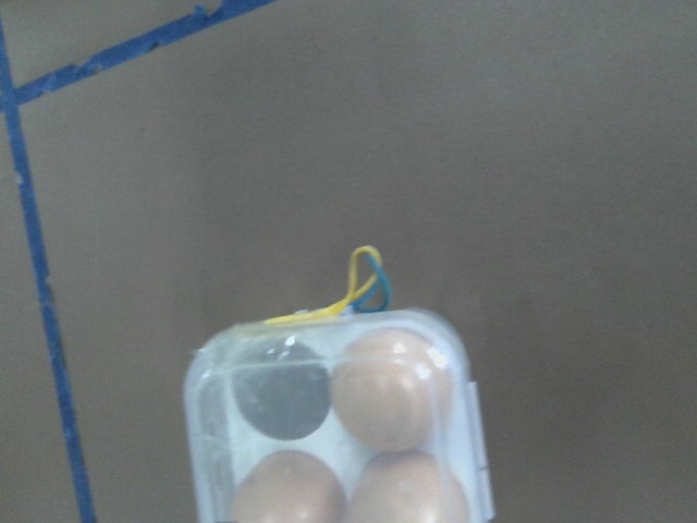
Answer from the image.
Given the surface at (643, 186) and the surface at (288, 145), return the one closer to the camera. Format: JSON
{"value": "surface at (643, 186)"}
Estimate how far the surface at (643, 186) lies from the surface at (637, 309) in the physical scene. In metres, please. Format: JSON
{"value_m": 0.048}
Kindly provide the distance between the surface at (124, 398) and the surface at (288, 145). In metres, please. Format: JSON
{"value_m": 0.155}
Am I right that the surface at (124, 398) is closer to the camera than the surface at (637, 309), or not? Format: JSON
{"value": false}
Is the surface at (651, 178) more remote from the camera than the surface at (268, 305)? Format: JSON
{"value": false}
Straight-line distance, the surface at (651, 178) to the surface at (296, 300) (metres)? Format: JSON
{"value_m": 0.155}
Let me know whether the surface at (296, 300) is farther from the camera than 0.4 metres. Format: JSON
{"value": false}
